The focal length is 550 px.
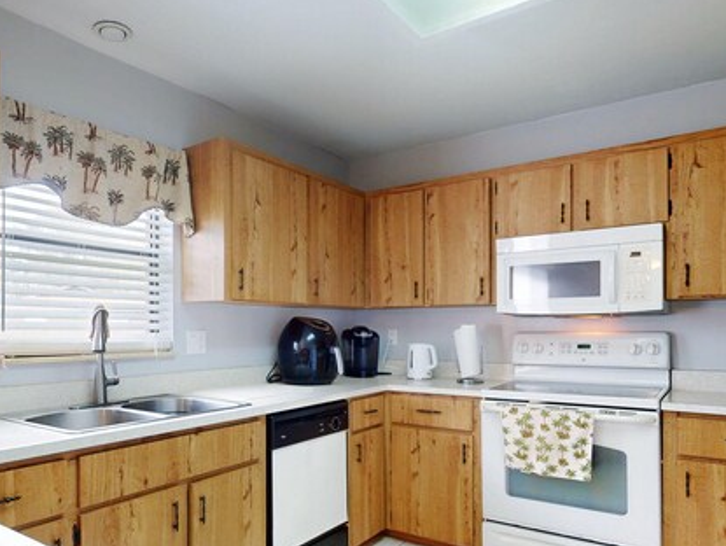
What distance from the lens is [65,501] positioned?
4.73 ft

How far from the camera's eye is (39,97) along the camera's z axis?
2.09m

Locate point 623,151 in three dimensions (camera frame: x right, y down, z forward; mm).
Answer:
(1238, -571, 2919)

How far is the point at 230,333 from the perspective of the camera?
289 centimetres

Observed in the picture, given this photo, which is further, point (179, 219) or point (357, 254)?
point (357, 254)

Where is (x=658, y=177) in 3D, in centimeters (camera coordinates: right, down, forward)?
(136, -43, 283)

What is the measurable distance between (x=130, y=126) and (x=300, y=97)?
0.90 m

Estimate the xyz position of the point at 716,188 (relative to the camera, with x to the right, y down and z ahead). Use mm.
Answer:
(1549, -359, 2719)

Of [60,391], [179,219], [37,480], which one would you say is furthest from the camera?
[179,219]

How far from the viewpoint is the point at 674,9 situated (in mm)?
2361

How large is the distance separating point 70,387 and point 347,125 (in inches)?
84.9

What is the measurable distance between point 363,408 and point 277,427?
0.69 meters

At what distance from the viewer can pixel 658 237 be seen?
9.04ft

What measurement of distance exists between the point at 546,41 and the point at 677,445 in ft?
5.80

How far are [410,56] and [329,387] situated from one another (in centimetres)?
161

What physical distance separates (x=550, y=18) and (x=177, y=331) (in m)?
2.06

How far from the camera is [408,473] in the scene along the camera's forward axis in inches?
116

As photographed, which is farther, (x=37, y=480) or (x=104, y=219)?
(x=104, y=219)

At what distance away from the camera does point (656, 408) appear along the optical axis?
94.7 inches

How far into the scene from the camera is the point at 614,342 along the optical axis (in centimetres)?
300

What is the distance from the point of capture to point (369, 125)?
11.2ft

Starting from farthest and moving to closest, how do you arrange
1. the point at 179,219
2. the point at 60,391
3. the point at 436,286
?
1. the point at 436,286
2. the point at 179,219
3. the point at 60,391

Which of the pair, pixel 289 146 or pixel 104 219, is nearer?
pixel 104 219
